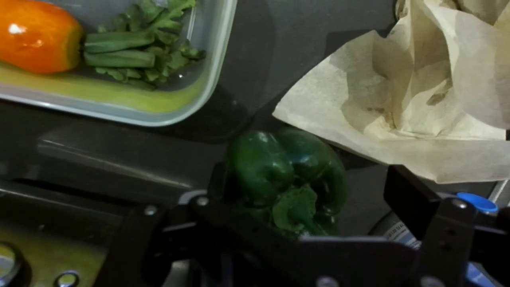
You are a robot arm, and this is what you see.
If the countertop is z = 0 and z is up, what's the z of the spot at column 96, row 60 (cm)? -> Approx. 2.7 centimetres.
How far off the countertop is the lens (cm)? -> Approx. 21.7 centimetres.
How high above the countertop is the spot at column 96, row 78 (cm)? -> Approx. 2.1 centimetres.
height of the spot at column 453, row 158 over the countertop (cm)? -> Approx. 5.1 centimetres.
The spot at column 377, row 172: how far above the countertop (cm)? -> Approx. 0.0 centimetres.
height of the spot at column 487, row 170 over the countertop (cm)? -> Approx. 7.2 centimetres.
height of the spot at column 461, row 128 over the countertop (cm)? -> Approx. 1.5 centimetres.
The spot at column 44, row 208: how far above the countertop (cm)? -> Approx. 4.3 centimetres.
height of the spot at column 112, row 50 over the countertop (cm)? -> Approx. 2.5 centimetres.
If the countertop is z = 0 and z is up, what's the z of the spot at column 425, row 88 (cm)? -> Approx. 1.6 centimetres.
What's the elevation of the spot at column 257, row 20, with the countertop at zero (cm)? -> Approx. 0.0 centimetres.
